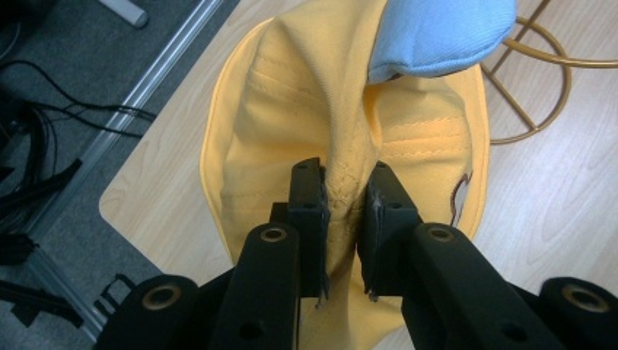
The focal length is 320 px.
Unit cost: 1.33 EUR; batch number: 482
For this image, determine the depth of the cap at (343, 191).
9.1 cm.
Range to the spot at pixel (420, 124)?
12.3 cm.
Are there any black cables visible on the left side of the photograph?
Yes, black cables are visible on the left side.
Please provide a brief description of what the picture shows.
A black two-fingered gripper is pinching yellow fabric headwear with a blue part above a light wooden tabletop.
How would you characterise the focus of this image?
Slightly soft but generally clear.
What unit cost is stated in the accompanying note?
The stated unit cost is 1.33 EUR.
